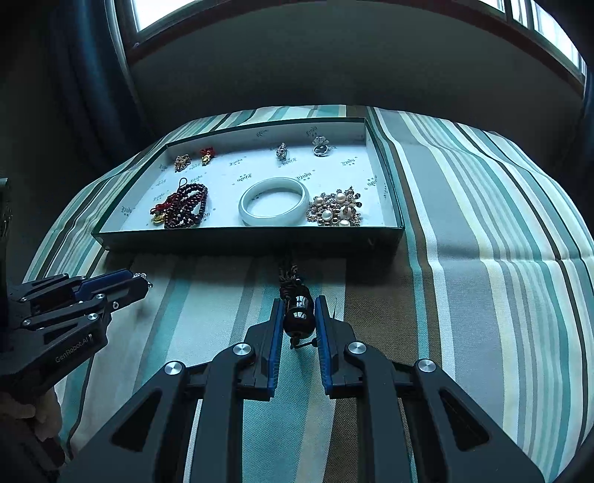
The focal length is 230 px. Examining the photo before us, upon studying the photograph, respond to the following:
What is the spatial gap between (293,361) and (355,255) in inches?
3.46

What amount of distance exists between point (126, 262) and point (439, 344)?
0.304 metres

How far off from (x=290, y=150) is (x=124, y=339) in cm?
29.7

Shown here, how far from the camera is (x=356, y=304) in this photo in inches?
5.89

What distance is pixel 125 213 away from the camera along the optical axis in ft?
0.822

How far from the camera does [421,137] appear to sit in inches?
13.11

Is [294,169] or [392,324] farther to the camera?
[294,169]

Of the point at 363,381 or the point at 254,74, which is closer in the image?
the point at 363,381

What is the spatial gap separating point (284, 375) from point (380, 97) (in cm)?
79.4

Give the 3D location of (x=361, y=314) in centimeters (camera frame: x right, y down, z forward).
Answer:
(4.2, 4.4, 14.5)

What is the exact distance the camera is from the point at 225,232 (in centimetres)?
16.1

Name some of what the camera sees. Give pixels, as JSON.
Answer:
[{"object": "braided dark cord", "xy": [288, 277]}]

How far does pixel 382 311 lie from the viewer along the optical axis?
143 millimetres

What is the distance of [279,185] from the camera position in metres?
0.236

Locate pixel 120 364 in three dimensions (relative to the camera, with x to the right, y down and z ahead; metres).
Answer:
(-0.154, 0.099, 0.132)

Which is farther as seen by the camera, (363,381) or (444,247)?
(444,247)

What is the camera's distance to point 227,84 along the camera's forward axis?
630 millimetres

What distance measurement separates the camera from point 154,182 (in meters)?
0.304
